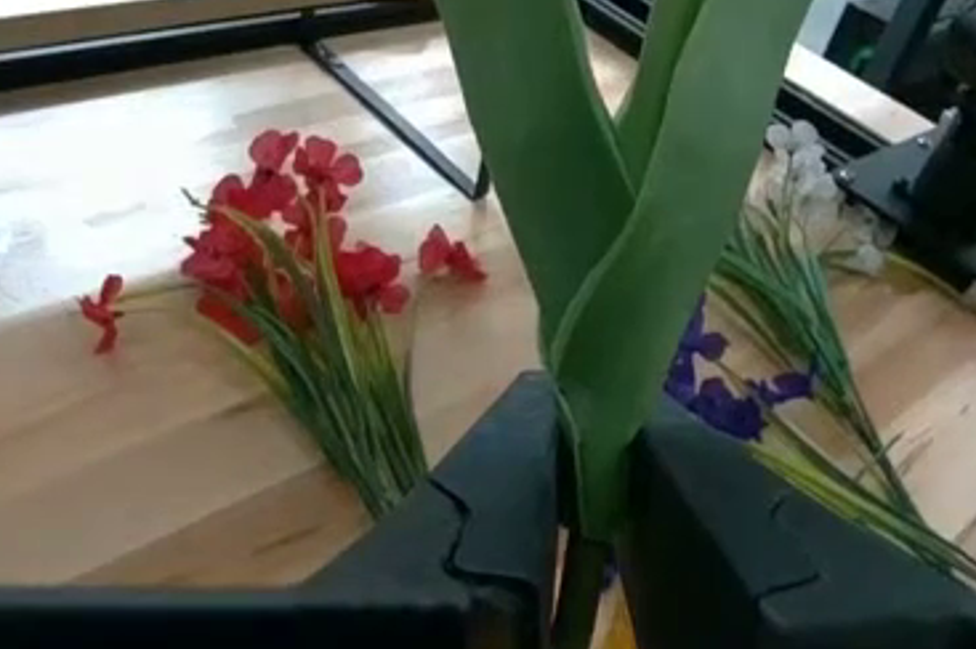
(1) Where does the green tulip stem at (682,184) sit laterally compared with the fingertips?
Solution: 1cm to the right.
(2) The green tulip stem at (682,184) — depth?
Solution: 10cm.
(3) End effector frame, image vertical: up or down toward the green tulip stem at (682,184)?
Solution: Up.
